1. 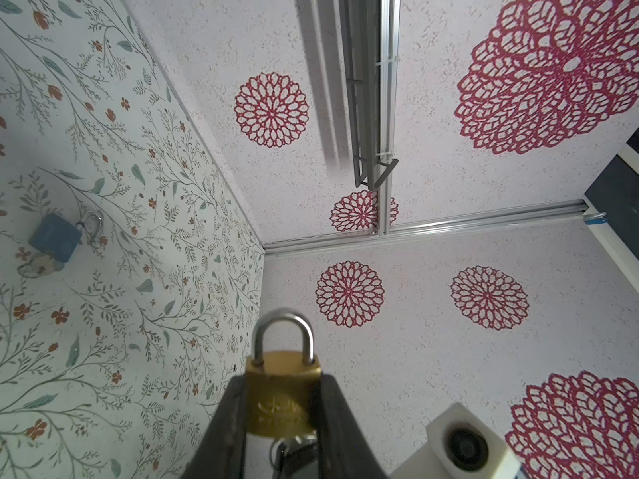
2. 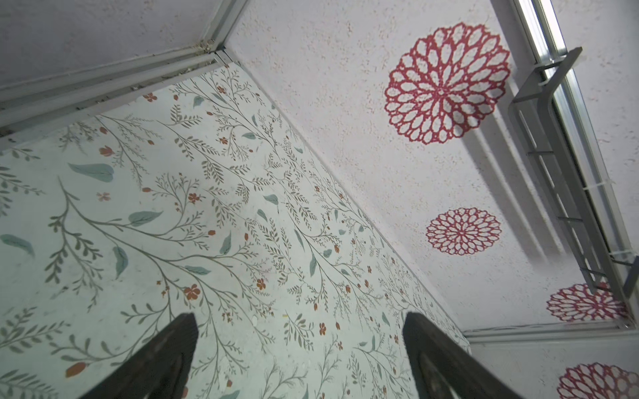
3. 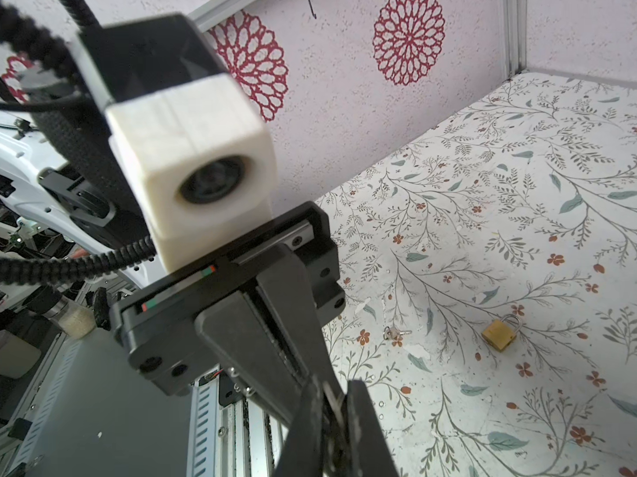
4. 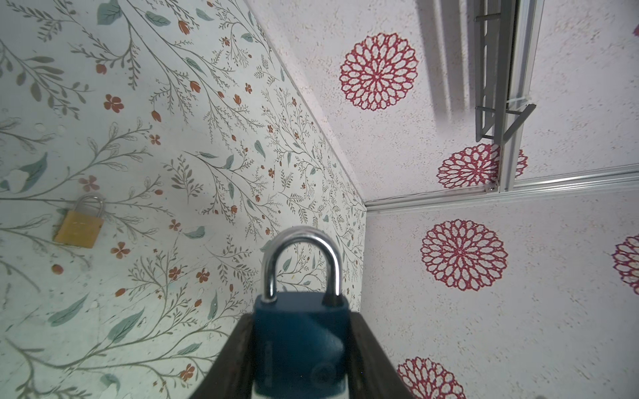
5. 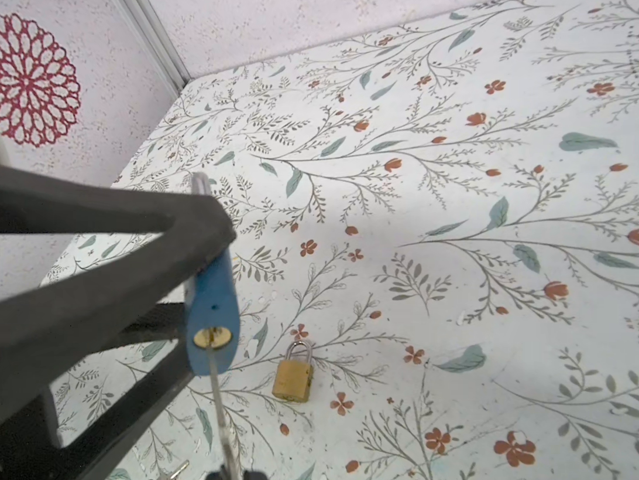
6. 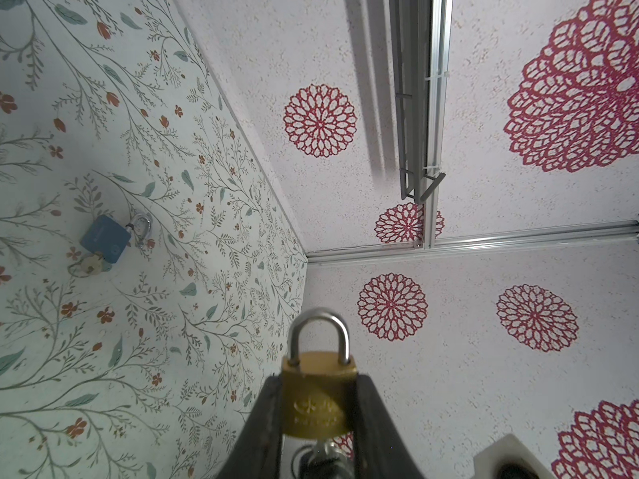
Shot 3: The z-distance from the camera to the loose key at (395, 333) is 0.37 meters.
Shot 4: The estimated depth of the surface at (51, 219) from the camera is 0.18 meters.
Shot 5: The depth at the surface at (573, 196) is 0.30 meters.
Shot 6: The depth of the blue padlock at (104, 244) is 0.28 meters.
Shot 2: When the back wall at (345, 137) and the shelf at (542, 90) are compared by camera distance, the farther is the back wall.
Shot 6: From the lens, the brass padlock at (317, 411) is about 0.07 meters away.
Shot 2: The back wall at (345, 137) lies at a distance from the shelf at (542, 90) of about 0.33 meters.
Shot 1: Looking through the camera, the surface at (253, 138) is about 0.65 meters away.
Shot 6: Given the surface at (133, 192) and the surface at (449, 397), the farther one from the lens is the surface at (449, 397).
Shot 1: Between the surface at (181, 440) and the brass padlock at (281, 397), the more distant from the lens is the surface at (181, 440).
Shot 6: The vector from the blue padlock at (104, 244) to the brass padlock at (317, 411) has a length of 0.31 meters.
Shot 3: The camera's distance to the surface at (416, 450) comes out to 0.28 meters.
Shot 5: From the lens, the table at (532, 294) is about 0.27 meters away.
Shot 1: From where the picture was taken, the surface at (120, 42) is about 0.37 meters away.
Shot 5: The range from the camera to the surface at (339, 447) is 0.24 meters.
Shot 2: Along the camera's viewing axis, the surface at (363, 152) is 0.56 meters out.
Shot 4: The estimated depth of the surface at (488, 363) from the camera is 0.52 meters.
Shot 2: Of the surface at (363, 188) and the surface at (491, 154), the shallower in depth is the surface at (491, 154).
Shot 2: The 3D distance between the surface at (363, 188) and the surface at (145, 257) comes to 0.53 meters.
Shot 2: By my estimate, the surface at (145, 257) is 0.23 meters from the camera.
